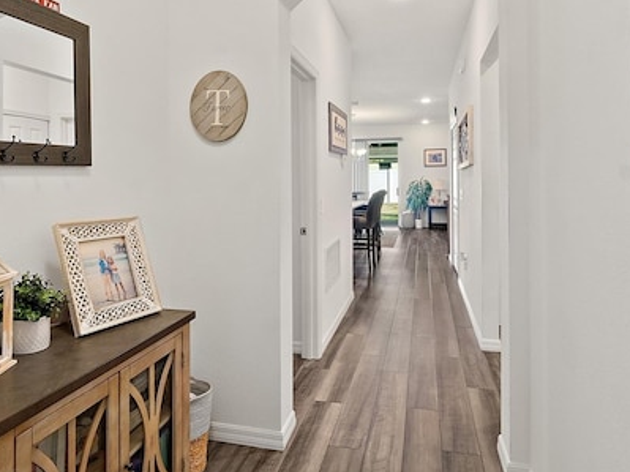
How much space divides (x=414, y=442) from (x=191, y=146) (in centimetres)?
186

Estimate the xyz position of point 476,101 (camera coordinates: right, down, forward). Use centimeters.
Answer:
(140, -117, 390)

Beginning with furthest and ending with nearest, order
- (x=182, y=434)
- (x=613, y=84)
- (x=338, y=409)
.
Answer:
(x=338, y=409), (x=182, y=434), (x=613, y=84)

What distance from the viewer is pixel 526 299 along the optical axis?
1.98 metres

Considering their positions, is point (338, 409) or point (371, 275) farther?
point (371, 275)

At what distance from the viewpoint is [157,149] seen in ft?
7.43

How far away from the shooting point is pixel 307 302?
351 cm

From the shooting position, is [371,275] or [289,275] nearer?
[289,275]

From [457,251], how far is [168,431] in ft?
16.9

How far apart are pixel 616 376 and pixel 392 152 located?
1204 centimetres

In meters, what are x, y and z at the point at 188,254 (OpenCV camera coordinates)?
(-0.64, 0.09, 2.37)

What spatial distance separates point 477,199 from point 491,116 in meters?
0.78

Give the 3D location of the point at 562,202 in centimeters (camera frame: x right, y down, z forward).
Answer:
(80, -11, 147)

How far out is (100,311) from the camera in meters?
1.65

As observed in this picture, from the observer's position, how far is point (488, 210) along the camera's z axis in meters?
3.62

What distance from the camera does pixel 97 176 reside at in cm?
188

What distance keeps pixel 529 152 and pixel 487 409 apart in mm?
1578

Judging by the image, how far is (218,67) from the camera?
2.24 metres

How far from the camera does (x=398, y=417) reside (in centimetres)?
263

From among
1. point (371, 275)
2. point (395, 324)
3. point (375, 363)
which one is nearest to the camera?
point (375, 363)

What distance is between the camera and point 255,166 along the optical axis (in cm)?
223

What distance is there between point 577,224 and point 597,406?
0.49 meters

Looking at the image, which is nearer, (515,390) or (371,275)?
(515,390)
